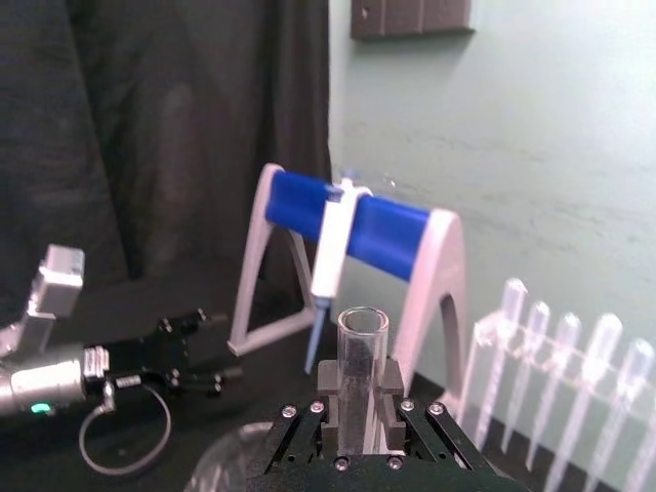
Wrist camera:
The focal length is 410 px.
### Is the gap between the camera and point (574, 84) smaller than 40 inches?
yes

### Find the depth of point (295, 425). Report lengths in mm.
133 millimeters

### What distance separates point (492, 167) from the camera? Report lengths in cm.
71.5 centimeters

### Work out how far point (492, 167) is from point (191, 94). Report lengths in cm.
57.8 centimeters

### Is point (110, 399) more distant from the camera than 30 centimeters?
yes

